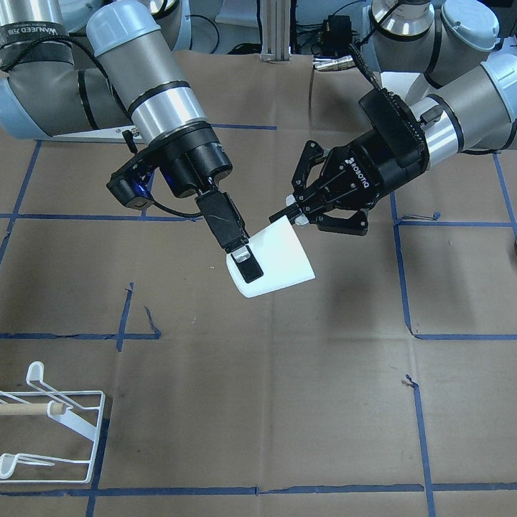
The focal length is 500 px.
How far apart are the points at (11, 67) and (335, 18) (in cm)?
197.4
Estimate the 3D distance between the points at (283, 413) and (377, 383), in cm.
16.2
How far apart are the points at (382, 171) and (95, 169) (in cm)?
68.6
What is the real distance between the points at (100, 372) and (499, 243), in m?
0.758
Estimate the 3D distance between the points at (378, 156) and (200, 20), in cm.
209.2
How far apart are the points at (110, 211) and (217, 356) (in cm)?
36.5
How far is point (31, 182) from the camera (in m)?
0.986
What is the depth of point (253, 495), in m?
0.729
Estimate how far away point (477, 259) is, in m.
0.950
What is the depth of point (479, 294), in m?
0.911
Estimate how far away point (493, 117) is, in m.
0.560
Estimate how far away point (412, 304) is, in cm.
89.9
